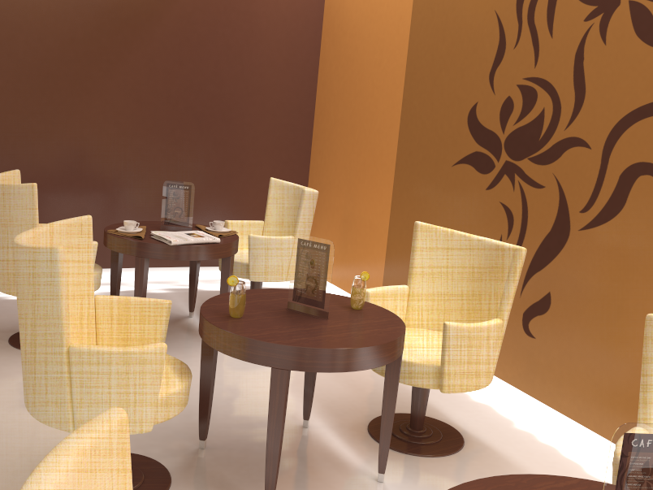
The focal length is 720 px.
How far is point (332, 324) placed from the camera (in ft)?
9.76

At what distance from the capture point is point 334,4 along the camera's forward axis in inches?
247

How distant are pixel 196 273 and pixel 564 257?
2.55 m

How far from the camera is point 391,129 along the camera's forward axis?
5389mm

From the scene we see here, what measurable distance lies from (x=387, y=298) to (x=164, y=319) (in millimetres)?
1222

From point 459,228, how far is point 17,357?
277cm

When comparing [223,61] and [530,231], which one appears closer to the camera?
[530,231]

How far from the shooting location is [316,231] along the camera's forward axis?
656 cm

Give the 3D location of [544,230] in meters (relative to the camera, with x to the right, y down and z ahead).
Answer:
(1.18, -0.08, 3.94)

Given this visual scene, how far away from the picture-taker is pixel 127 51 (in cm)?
573

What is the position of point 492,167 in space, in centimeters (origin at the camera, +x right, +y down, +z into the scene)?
(100, -46, 433)

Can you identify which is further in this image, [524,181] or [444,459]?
[524,181]

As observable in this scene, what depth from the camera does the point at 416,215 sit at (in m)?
5.08

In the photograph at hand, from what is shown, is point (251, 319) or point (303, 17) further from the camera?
point (303, 17)

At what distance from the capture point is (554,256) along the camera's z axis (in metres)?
3.88

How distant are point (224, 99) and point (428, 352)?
3.56 m

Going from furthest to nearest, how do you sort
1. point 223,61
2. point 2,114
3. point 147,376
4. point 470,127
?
1. point 223,61
2. point 2,114
3. point 470,127
4. point 147,376

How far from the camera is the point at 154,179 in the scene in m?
6.06

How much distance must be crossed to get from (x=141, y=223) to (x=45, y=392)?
2555mm

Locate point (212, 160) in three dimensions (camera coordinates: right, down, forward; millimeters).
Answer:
(-1001, -741, 6269)

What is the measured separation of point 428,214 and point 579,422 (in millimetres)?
1746

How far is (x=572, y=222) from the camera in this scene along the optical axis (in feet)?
12.3

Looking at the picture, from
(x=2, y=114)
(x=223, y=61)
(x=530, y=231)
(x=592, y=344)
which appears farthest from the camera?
(x=223, y=61)
